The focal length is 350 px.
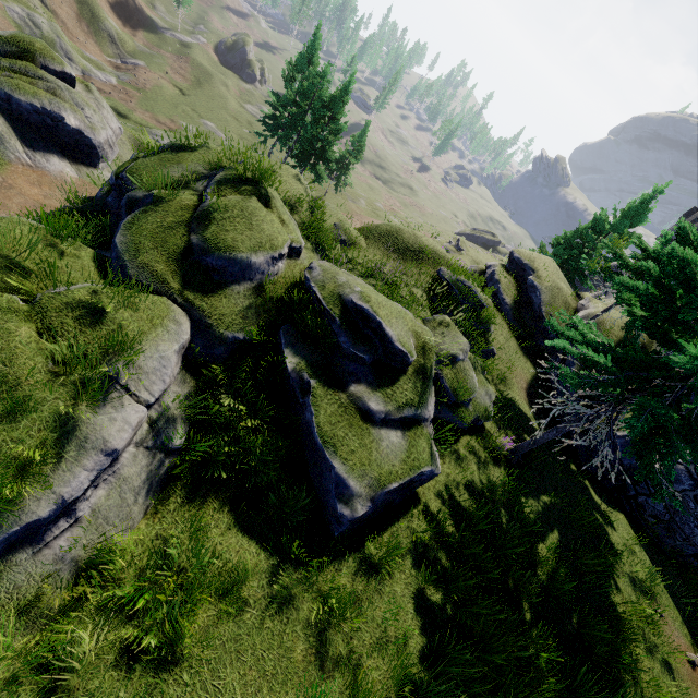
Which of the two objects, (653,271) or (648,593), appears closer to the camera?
(653,271)

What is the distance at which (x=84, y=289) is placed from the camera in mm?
5695

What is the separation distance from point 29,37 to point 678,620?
105ft

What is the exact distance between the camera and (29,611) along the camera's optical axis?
441 centimetres

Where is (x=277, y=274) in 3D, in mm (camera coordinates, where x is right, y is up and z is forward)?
(-1879, 1965, 9180)

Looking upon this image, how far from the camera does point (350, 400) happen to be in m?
7.86

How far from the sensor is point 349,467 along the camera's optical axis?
6.90m

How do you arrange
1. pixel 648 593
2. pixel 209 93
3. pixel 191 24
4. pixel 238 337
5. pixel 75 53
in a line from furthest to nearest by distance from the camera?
pixel 191 24
pixel 209 93
pixel 75 53
pixel 648 593
pixel 238 337

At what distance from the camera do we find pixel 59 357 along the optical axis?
4953 mm

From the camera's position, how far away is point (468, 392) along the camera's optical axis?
1116 cm

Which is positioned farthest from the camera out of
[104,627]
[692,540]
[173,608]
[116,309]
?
[692,540]

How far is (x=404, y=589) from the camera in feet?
22.8

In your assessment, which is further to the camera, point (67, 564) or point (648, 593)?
point (648, 593)

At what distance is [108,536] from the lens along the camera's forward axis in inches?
216

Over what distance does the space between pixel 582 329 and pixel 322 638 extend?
380 inches

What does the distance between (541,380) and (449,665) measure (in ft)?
47.0

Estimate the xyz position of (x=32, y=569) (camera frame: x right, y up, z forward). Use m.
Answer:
(-4.07, -2.84, 4.49)

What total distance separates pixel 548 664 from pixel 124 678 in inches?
303

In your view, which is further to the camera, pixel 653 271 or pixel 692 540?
pixel 692 540

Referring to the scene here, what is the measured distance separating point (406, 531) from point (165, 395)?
595cm

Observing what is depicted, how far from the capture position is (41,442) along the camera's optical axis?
4410mm

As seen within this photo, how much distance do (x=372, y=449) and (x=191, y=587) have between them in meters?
3.89

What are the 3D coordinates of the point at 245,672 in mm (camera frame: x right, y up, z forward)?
(-1494, -4687, 5059)
